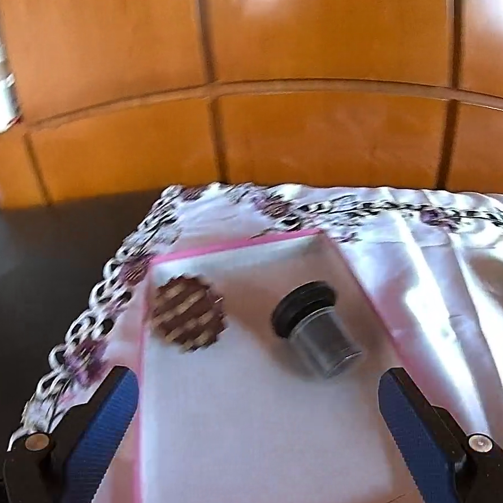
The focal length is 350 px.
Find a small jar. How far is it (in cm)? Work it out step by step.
Position in the image: (305, 316)
Endpoints: (295, 289), (334, 376)
Span in the image = √((334 − 295)² + (376 − 289)²) = 95 px
Actual span ≈ 7.0 cm
Depth = focal length × actual span / span in the image = 350 × 7.0 / 95 = 25.8 cm
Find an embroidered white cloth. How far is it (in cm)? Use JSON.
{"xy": [434, 257], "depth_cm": 36.7}
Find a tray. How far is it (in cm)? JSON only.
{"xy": [270, 469], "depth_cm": 20.5}
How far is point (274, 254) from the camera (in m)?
0.37
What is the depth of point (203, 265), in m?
0.36
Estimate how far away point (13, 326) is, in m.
0.34
